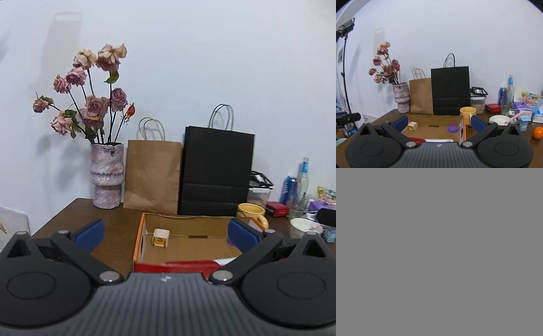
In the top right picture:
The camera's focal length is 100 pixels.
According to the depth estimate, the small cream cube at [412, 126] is 47.8 centimeters from the camera.
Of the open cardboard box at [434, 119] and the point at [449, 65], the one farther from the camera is the point at [449, 65].
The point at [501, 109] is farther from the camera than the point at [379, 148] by 49.5 centimeters.
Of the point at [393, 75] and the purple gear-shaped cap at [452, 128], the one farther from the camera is the point at [393, 75].
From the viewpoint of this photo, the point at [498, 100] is 65.1 centimeters away.
